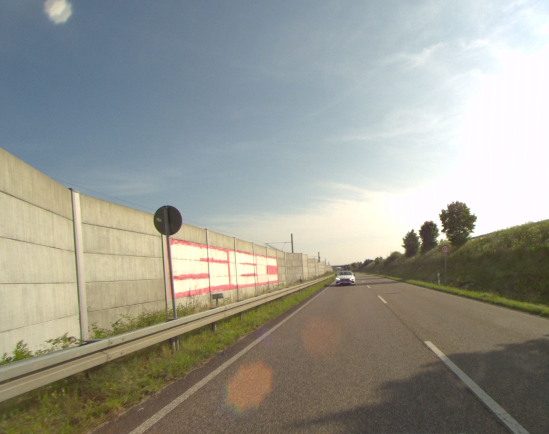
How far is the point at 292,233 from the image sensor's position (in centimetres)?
5472

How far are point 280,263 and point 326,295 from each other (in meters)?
21.9

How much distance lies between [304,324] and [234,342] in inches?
116

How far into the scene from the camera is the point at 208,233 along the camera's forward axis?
22.4 metres

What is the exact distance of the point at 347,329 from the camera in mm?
8405

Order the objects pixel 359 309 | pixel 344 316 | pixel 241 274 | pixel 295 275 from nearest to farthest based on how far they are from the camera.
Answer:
1. pixel 344 316
2. pixel 359 309
3. pixel 241 274
4. pixel 295 275

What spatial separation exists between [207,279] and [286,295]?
7197 mm

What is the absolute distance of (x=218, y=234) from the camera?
23887 mm

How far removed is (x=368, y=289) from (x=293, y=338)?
17.7 metres

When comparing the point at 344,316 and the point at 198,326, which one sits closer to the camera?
the point at 198,326

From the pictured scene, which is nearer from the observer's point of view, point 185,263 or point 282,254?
point 185,263

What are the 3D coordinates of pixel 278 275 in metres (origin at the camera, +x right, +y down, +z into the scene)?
(0.34, 7.08, 40.35)

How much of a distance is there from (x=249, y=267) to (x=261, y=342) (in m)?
22.2

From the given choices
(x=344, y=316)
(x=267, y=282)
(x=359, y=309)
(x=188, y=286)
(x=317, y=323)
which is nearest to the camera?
(x=317, y=323)

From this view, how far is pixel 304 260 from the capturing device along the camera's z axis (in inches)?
2011

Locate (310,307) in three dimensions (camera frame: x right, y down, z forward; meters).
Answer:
(1.48, 3.98, 14.29)

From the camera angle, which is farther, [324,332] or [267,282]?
[267,282]

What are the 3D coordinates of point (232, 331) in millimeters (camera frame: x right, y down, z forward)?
(-1194, 3173, 9239)

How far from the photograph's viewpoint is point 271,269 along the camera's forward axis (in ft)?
122

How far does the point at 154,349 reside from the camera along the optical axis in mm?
5630

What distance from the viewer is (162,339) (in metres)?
6.06

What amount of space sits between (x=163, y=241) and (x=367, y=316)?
6.81m

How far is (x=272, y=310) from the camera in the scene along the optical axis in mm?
12823
